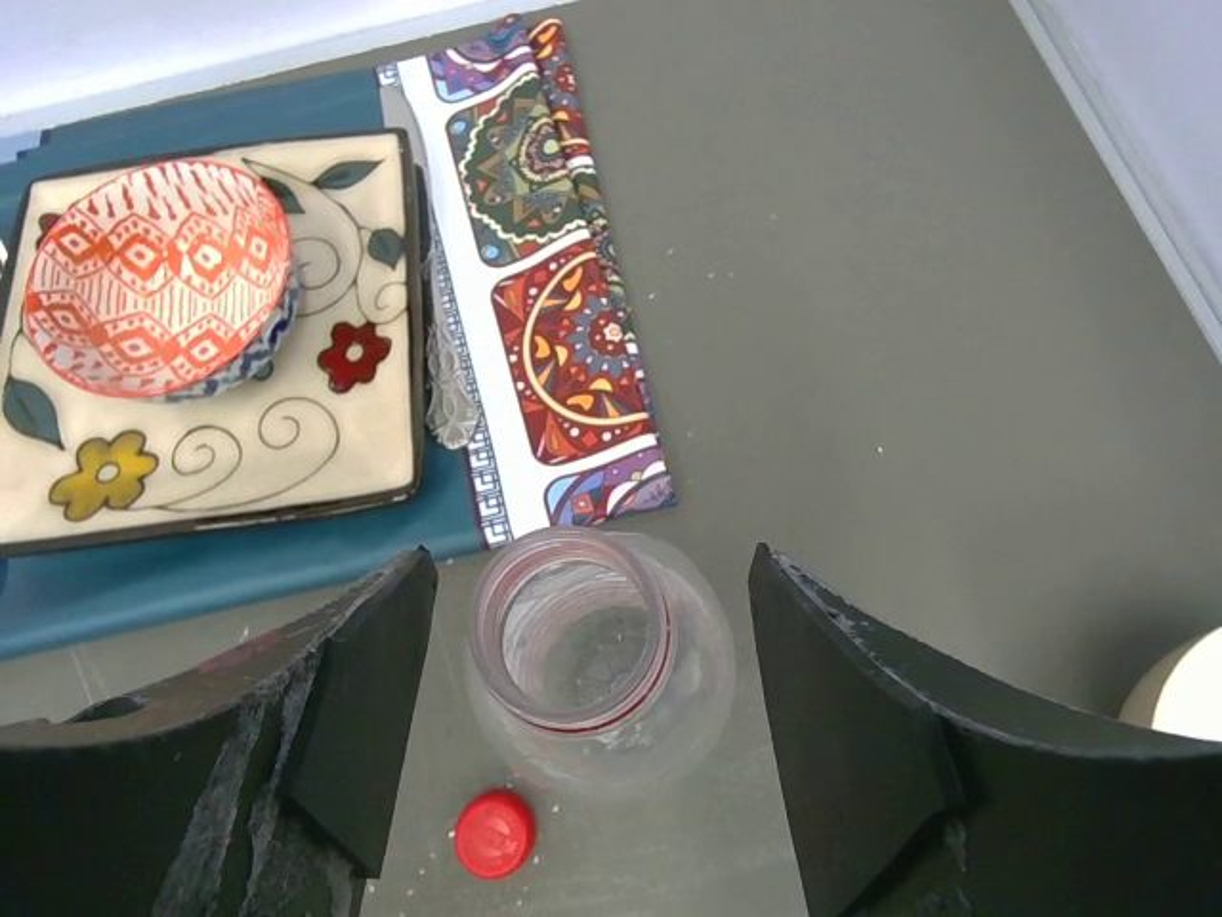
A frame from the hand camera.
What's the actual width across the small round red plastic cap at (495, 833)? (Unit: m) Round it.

0.03 m.

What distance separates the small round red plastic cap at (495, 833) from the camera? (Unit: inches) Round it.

12 in.

